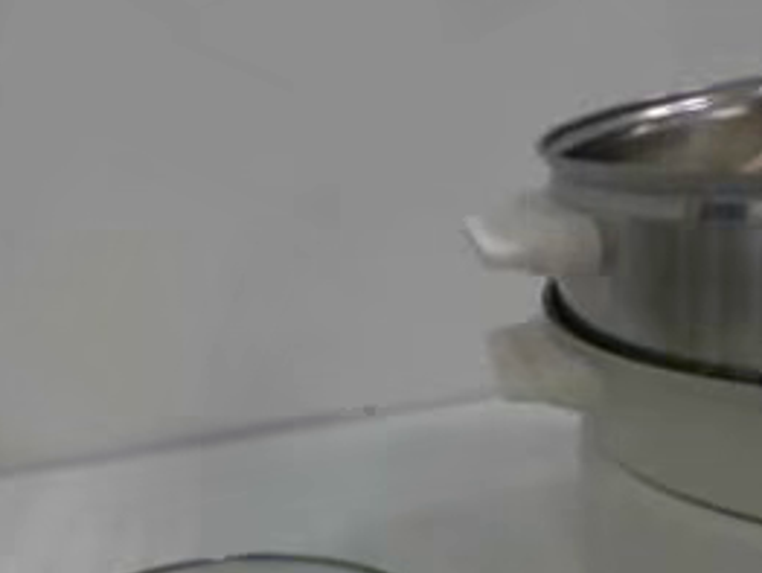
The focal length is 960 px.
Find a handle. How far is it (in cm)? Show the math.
Pixel: (536, 237)
Opposite edges: (466, 234), (606, 234)
Size in the image = 606 − 466 = 140 px
Actual size ≈ 5.7 cm
Distance = focal length × actual size / size in the image = 960 × 5.7 / 140 = 39.1 cm
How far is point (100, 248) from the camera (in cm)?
69.1
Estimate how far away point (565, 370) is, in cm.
40.2
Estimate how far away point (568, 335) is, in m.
0.398
